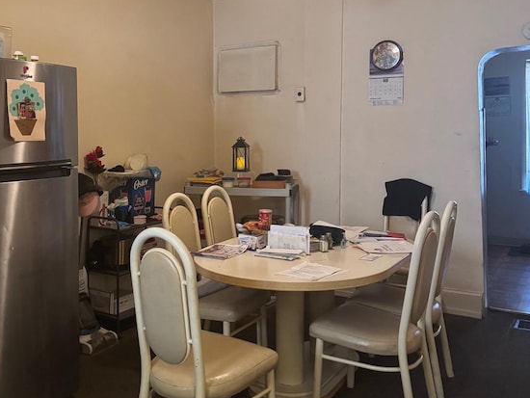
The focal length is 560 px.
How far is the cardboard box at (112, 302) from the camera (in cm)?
360.7
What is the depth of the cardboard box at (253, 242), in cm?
288.9
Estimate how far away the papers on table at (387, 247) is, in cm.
287.3
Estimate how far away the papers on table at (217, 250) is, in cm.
273.2
